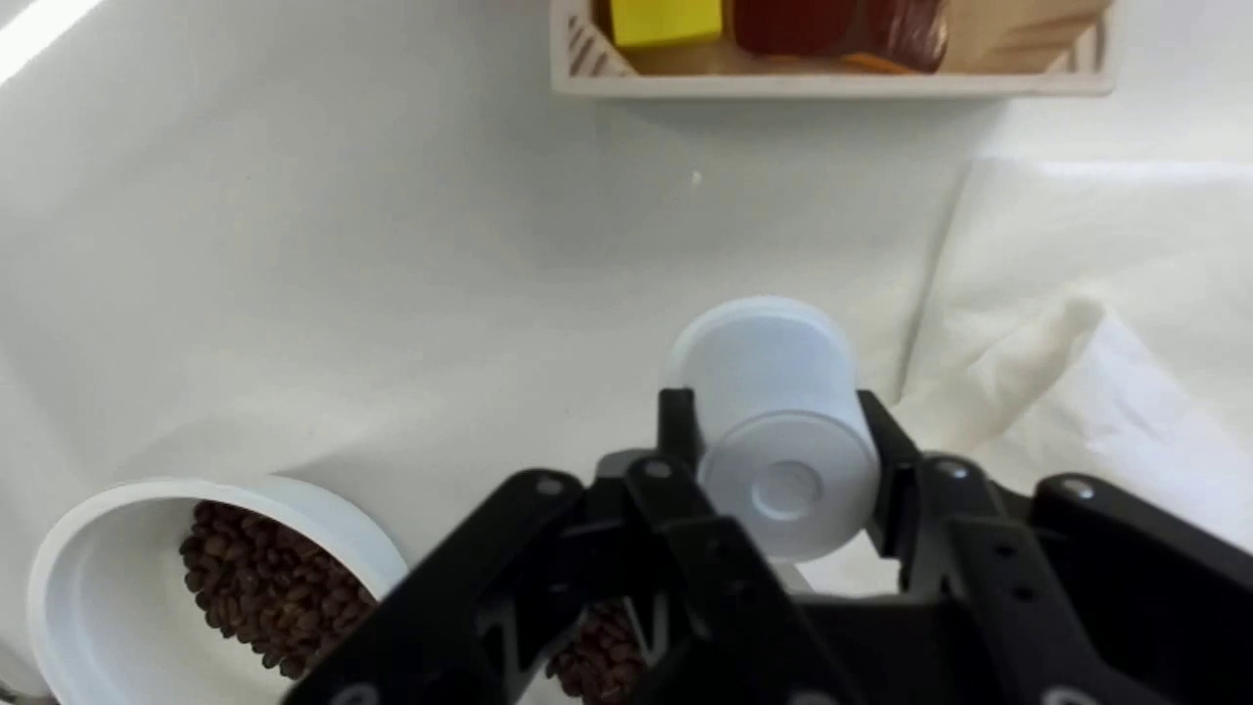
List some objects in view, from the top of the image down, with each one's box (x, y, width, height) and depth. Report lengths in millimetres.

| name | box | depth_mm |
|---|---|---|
| beige plastic basket | [551, 0, 580, 98] | 202 |
| white cloth | [803, 161, 450, 433] | 213 |
| white bowl | [27, 476, 380, 229] | 292 |

